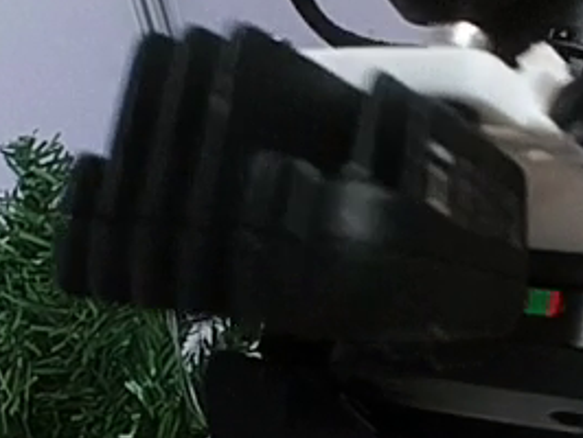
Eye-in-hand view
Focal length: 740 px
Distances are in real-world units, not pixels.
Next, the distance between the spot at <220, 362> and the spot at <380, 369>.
3.1cm.
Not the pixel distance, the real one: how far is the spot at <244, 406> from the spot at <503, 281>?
5.6cm.
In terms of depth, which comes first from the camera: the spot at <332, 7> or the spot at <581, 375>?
The spot at <581, 375>.
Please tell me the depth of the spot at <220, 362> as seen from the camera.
13.9cm.
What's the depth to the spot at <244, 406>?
13.4cm.
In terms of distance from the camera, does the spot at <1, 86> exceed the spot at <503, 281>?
Yes.
